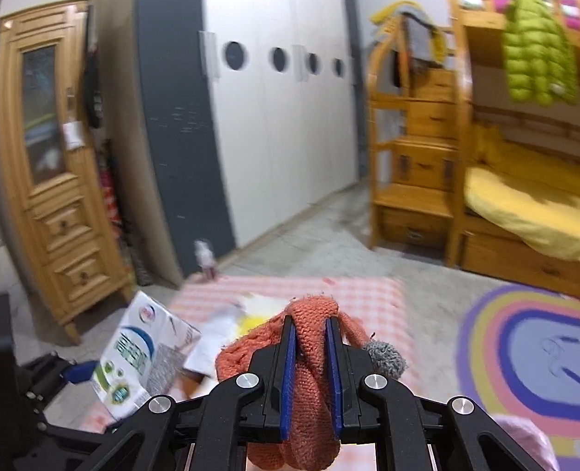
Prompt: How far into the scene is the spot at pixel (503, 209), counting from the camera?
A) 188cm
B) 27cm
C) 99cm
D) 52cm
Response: C

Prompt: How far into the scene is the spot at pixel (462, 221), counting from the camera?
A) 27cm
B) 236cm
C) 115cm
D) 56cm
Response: C

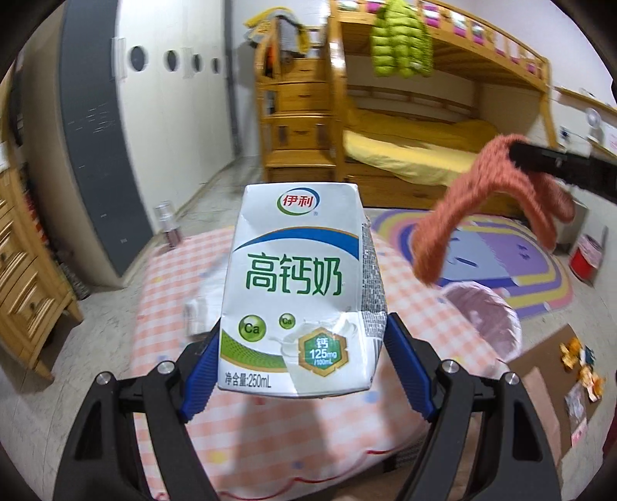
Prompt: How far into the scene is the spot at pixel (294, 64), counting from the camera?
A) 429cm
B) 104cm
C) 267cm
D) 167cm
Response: D

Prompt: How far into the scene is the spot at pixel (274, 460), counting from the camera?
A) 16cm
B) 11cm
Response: A

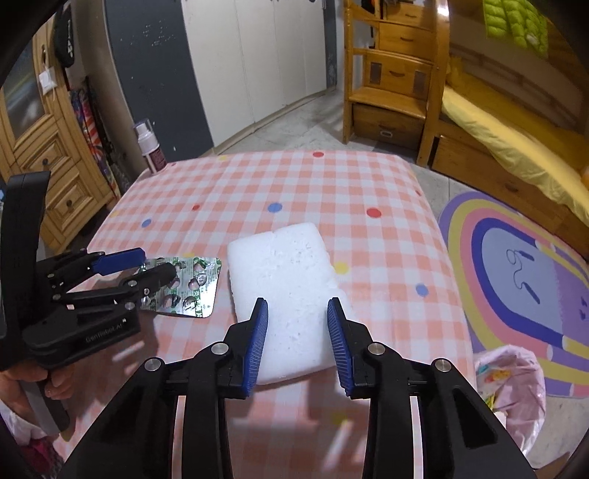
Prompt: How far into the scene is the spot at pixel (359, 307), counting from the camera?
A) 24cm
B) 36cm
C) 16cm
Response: C

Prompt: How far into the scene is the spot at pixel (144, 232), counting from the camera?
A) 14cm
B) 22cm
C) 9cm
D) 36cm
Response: B

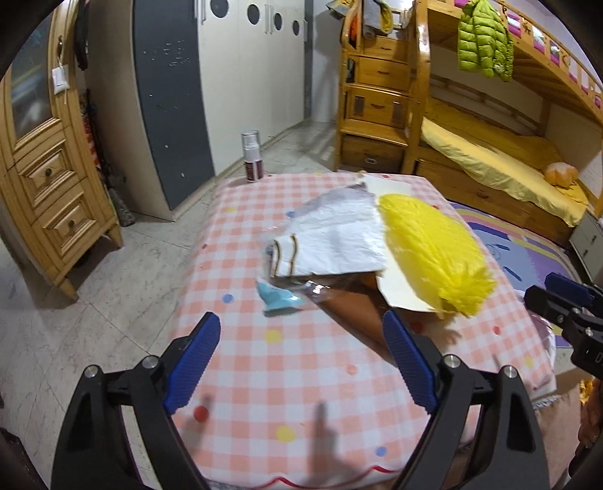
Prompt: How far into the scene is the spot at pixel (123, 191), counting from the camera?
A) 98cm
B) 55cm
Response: A

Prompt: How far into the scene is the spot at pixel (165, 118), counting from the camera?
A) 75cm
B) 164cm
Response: A

